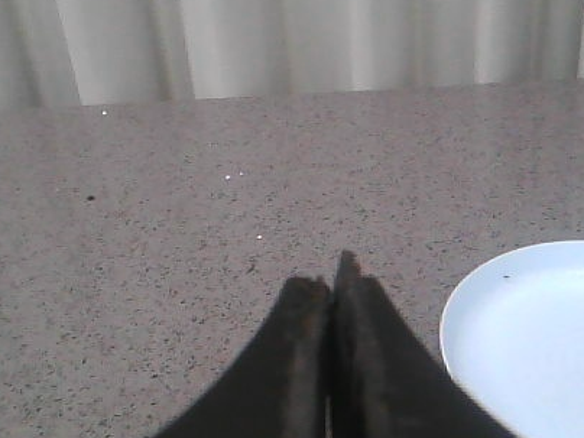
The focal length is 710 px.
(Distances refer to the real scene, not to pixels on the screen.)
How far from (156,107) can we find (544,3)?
1.391ft

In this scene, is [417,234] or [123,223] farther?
[123,223]

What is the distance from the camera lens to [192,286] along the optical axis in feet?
1.596

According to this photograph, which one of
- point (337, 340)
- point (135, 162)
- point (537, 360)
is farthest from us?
point (135, 162)

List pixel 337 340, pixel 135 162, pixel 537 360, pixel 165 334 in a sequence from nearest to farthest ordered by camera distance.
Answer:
pixel 337 340, pixel 537 360, pixel 165 334, pixel 135 162

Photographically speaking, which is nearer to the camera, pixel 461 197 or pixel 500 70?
pixel 461 197

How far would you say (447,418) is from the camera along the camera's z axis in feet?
0.254

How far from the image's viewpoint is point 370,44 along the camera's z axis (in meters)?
0.727

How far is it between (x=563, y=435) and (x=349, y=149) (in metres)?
0.344

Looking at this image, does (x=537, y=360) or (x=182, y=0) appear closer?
(x=537, y=360)

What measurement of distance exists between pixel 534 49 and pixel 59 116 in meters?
0.515

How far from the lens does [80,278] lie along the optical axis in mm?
510

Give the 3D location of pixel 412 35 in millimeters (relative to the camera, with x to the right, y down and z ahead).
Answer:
(129, -196, 740)

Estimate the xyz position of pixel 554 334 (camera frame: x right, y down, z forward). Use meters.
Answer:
(0.152, 0.067, 0.409)

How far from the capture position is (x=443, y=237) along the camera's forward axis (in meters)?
0.505

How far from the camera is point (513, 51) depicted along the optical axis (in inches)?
28.61

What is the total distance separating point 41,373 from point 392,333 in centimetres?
37.5

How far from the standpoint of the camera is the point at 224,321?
45.2 cm

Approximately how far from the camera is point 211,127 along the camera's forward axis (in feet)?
2.339

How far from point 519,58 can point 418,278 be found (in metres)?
0.373

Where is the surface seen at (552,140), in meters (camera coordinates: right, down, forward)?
(0.231, -0.069, 0.613)

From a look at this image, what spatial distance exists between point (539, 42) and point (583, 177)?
0.768 ft

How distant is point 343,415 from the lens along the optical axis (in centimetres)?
10.3
